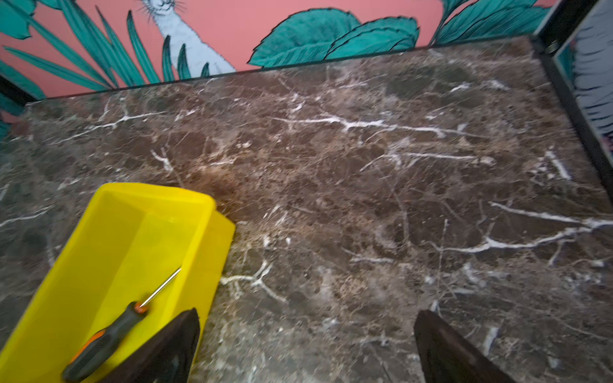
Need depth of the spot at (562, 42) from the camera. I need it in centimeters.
Approximately 36.7 centimeters
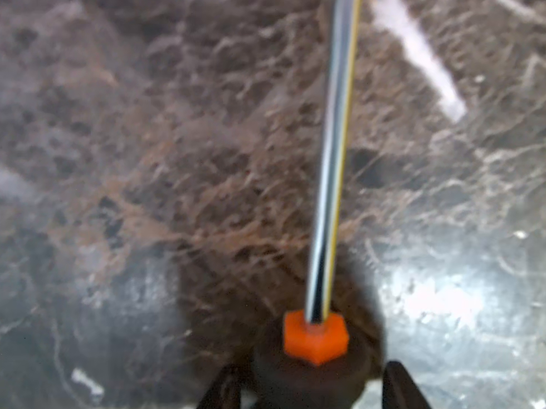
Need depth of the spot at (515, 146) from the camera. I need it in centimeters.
Approximately 8.1 centimeters
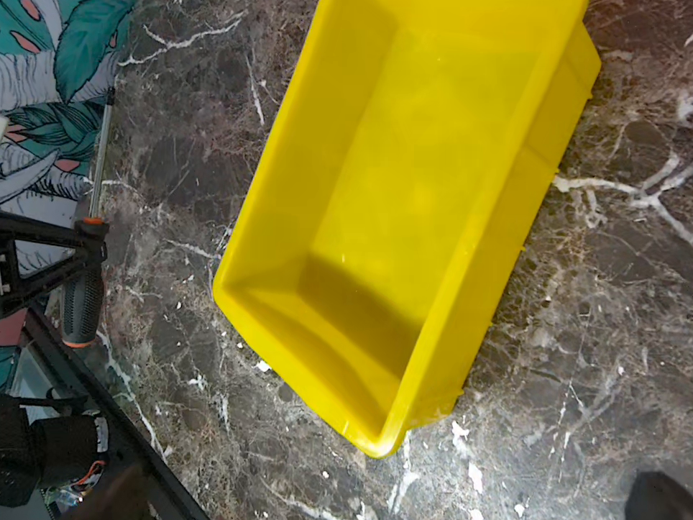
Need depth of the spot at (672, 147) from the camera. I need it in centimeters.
Approximately 23.5 centimeters
